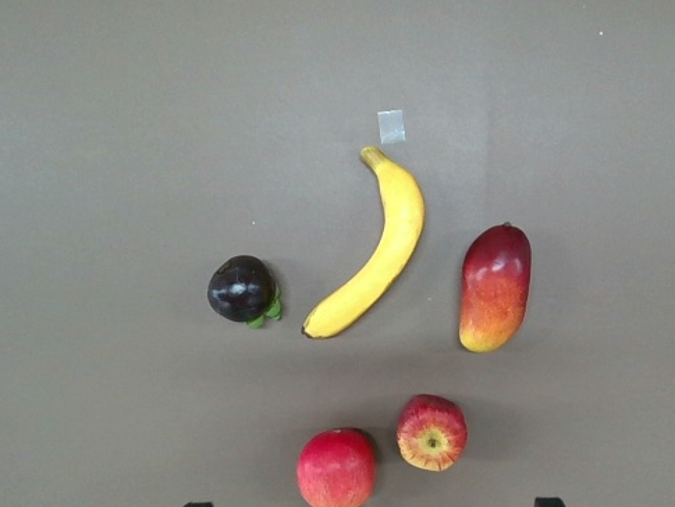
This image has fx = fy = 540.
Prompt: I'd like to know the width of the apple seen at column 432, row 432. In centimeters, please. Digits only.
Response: 6.6

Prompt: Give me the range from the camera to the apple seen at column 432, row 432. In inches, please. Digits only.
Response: 19.4

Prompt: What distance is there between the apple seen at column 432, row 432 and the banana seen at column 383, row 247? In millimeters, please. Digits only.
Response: 176

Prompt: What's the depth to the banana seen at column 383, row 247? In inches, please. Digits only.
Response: 19.8

